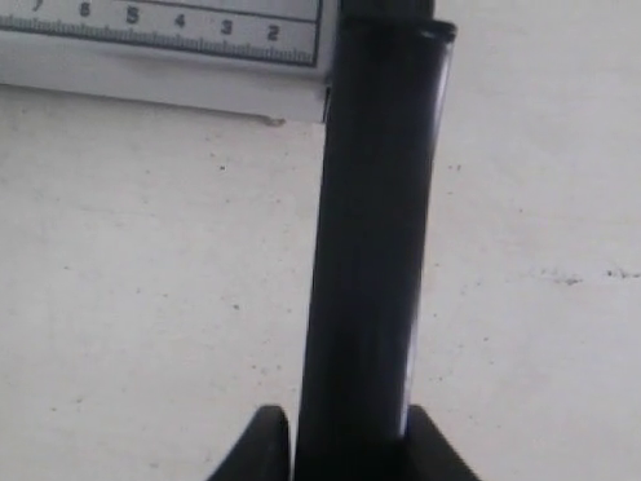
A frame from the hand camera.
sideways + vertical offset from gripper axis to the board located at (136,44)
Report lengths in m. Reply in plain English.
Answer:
Go 0.045 m left and 0.071 m up.
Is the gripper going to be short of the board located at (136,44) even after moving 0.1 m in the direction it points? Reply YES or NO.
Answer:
NO
